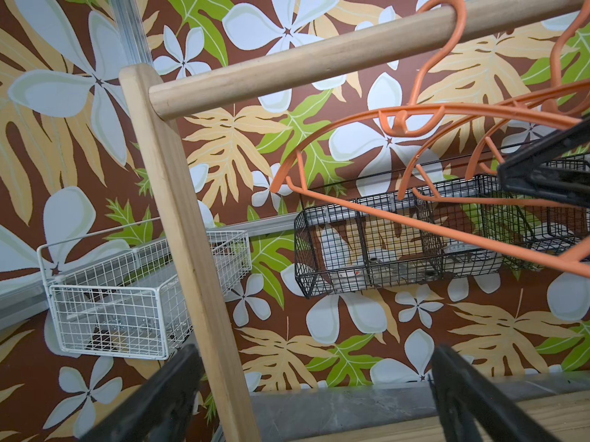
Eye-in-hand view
**Question:** How far past the fingertips, in the pointing direction, is the white basket at (118, 302) in m? Round it. Answer in JSON.
**Answer:** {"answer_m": 0.17}

**Question:** To grab the white basket at (118, 302), do I steer left or right? Answer in JSON.
**Answer:** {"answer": "left"}

